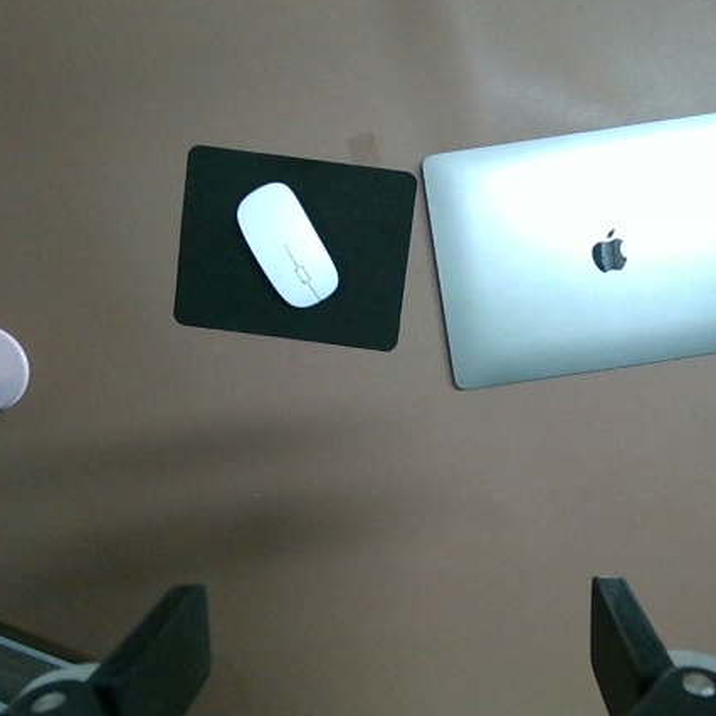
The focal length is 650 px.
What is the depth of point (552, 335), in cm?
59.1
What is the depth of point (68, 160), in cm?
58.0
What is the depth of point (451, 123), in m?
0.57
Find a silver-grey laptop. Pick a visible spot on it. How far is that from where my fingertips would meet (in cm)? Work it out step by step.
Where the fingertips would meet: at (403, 594), depth ≈ 16.4 cm
Silver-grey laptop: at (612, 247), depth ≈ 58.1 cm
Ahead = object depth - fingertip depth = 58.1 - 16.4 = 41.7 cm
Right of the fingertips ≈ 16.1 cm
Down from the fingertips ≈ -15.2 cm
Straight-line distance = sqrt(ahead^2 + right^2 + down^2) = sqrt(41.7^2 + 16.1^2 + (-15.2)^2) = 47.2 cm
